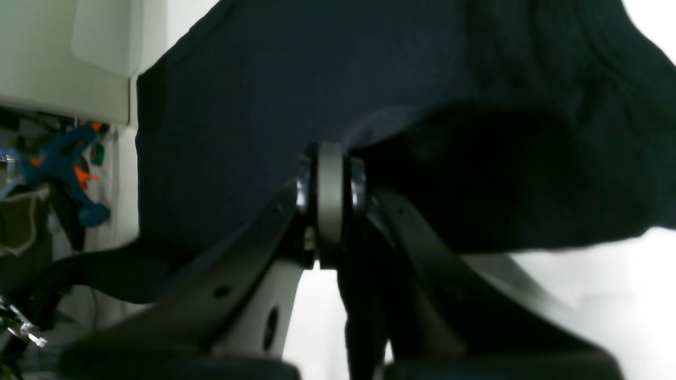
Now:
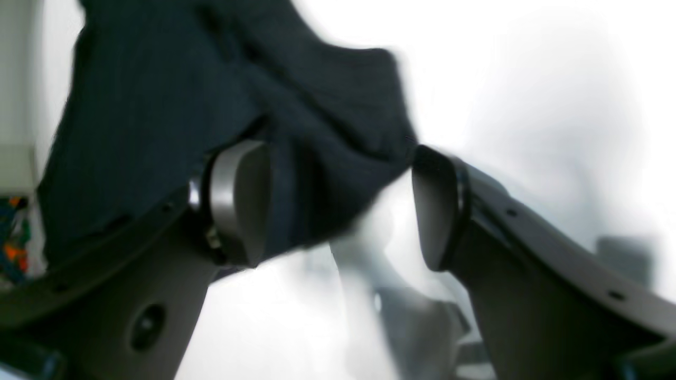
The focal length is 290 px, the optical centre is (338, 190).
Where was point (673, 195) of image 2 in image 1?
out of view
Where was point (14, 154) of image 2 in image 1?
[132, 93]
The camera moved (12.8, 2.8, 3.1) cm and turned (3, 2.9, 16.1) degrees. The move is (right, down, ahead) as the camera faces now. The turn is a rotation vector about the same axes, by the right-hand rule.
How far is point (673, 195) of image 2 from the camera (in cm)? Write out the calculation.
Match in image 1: out of view, so can't triangulate
Depth ~ 6.7 cm
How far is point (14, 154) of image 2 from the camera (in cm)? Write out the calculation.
Match in image 1: (132, 93)
Lens distortion: too large to triangulate
Depth ~ 52.5 cm
